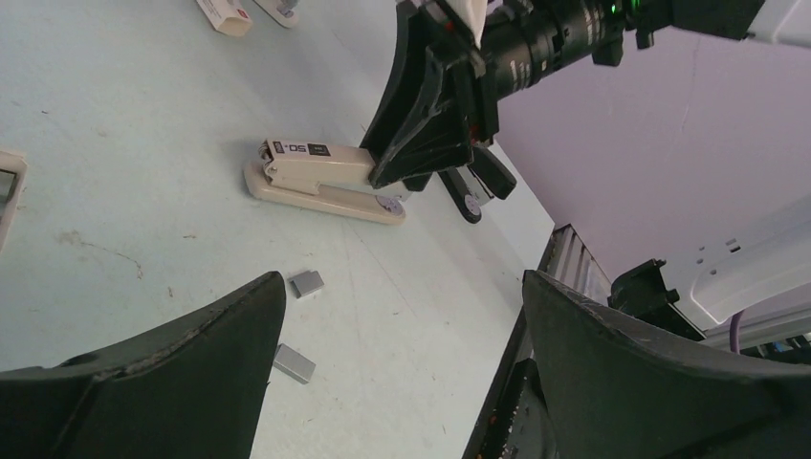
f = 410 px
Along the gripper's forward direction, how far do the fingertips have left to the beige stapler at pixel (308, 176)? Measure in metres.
~0.14 metres
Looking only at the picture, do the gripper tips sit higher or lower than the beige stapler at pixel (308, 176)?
lower
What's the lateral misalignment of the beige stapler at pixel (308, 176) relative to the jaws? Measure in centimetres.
left: 7 centimetres
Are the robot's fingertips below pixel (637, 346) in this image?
no
